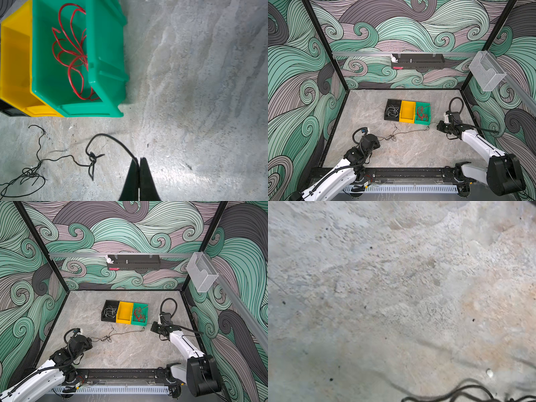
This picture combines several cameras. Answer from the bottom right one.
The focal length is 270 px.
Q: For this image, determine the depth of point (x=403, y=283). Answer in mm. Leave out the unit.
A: 177
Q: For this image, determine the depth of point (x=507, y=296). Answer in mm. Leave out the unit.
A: 197
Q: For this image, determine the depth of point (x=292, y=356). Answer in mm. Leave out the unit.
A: 152
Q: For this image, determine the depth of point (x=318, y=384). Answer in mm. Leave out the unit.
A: 153
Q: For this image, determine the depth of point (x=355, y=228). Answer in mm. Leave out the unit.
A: 177
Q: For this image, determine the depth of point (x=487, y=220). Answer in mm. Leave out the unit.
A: 207
